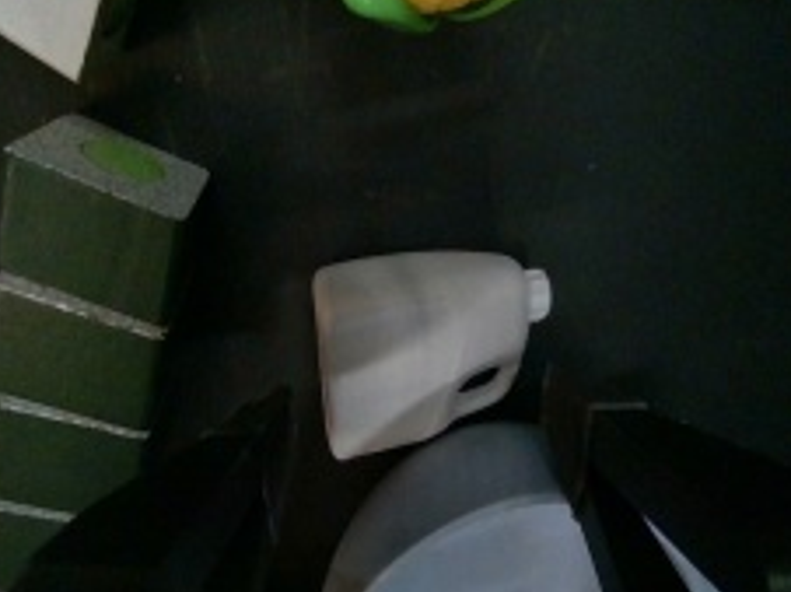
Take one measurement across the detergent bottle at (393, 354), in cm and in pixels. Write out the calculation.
Physical size ≈ 6.1 cm
Endpoints: (321, 362), (527, 341)
Apparent size = √((527 − 321)² + (362 − 341)²) = 207 px
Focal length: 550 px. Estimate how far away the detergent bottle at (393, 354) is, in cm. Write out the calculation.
Distance = focal length × physical size ÷ apparent size = 550 × 6.1 ÷ 207 = 16.2 cm
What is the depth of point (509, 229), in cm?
17.1
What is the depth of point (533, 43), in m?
0.155
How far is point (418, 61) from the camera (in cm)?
15.2
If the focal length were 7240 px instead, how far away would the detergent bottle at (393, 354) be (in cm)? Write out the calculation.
Distance = focal length × physical size ÷ apparent size = 7240 × 6.1 ÷ 207 = 213.4 cm
